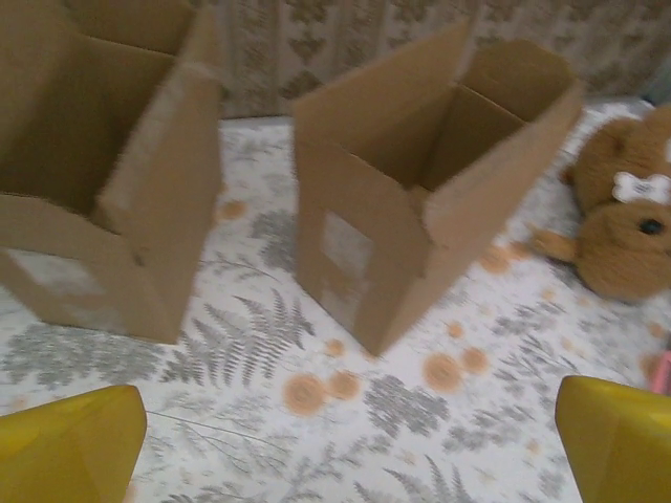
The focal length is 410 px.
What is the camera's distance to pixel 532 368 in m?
0.451

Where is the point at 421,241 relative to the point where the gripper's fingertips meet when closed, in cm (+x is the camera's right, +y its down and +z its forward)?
(5.2, -4.1, 17.4)

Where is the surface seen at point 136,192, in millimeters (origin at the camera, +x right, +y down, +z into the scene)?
(-121, -36, 244)

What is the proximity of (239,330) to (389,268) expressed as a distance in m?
0.198

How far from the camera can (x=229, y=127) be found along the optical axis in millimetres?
589

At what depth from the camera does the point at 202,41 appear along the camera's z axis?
1.060ft

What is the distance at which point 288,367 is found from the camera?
16.38 inches

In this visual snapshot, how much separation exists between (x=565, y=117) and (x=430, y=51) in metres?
0.133

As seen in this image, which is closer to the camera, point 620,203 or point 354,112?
point 354,112

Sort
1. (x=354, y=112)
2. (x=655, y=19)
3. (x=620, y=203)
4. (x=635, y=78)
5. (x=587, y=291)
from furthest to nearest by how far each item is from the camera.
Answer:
(x=635, y=78) > (x=655, y=19) > (x=587, y=291) > (x=620, y=203) > (x=354, y=112)

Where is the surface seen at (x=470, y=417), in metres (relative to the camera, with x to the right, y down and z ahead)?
(0.133, 0.168, 0.413)

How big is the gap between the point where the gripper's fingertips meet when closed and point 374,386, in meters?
0.342

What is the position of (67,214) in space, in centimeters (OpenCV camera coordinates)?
(-15.0, -2.1, 22.4)

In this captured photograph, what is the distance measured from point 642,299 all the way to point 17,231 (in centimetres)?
60.9

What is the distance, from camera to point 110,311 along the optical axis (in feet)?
1.165

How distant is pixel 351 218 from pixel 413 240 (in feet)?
0.183

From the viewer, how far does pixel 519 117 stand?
1.358 feet

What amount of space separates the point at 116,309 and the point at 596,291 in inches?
21.54

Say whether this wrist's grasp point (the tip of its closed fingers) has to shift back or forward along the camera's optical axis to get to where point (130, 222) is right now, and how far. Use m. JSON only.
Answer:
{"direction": "forward", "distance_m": 0.149}

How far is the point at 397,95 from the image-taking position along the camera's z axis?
378mm

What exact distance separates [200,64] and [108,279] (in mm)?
180

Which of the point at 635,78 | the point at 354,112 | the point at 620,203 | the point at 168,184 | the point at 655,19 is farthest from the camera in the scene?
the point at 635,78

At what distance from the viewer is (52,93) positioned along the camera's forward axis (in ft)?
1.161

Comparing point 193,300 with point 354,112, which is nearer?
point 354,112

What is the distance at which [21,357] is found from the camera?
0.386 m

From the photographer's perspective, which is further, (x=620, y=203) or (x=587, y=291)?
(x=587, y=291)

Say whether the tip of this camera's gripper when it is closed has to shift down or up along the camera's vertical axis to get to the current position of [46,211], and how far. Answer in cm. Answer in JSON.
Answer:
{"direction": "up", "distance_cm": 5.7}
